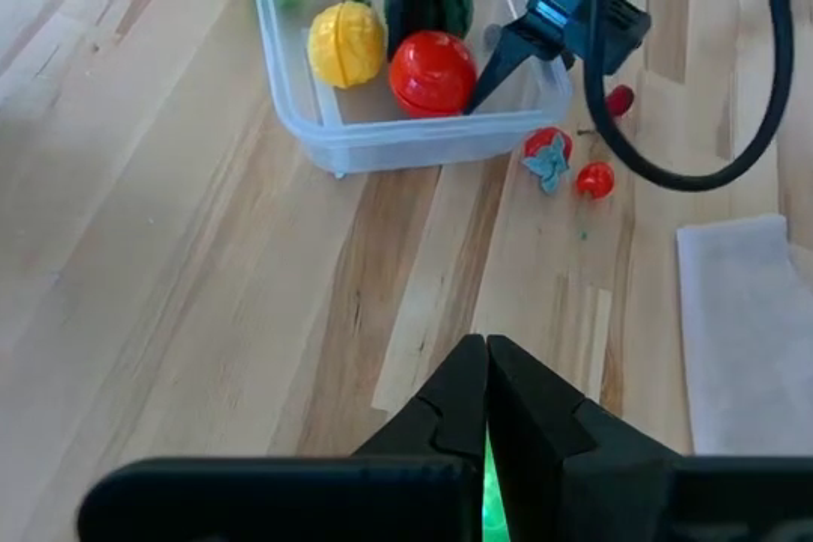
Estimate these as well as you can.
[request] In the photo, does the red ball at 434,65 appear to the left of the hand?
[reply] Yes.
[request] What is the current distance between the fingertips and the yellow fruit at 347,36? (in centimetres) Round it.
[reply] It measures 27 cm.
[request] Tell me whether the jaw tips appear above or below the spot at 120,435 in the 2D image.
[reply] In the 2D image, the jaw tips are above the spot at 120,435.
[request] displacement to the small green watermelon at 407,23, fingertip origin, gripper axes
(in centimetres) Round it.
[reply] Go 4 cm left, 10 cm up and 25 cm forward.
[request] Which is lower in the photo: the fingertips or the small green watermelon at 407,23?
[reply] In the photo, the fingertips appear lower than the small green watermelon at 407,23.
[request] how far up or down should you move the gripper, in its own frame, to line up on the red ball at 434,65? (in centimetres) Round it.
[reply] The gripper's vertical error to the red ball at 434,65, expressed in its own frame, is 7 cm up.
